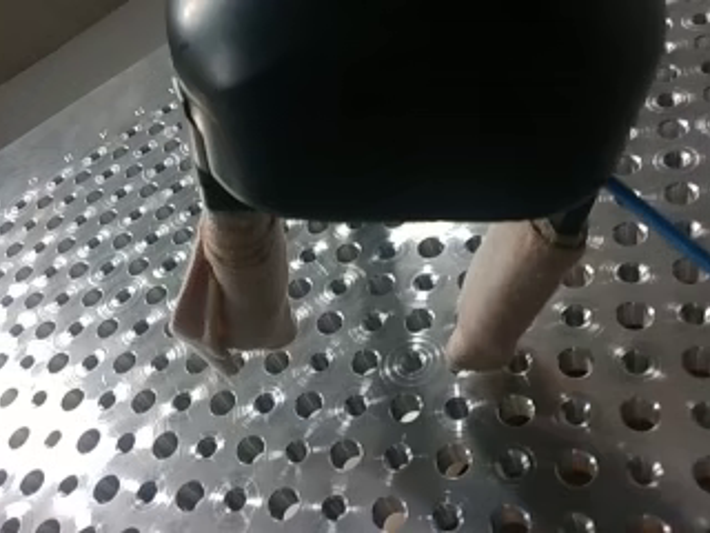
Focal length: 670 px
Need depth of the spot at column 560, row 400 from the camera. 0.168 meters
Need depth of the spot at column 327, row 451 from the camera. 0.178 meters
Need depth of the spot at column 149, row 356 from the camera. 0.222 meters
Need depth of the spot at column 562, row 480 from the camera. 0.155 meters
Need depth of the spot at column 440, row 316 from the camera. 0.196 meters
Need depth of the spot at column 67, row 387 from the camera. 0.224 meters
